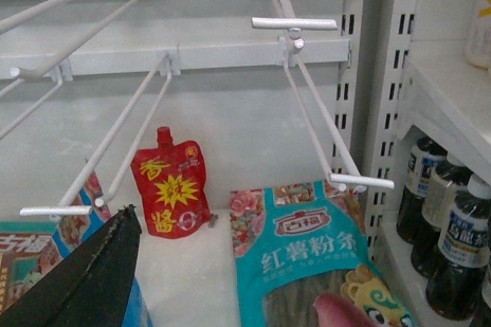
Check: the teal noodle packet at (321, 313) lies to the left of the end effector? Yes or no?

No

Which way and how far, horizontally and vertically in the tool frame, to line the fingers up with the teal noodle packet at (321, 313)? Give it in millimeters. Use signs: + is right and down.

44, 327

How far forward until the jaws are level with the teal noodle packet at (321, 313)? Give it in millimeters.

215

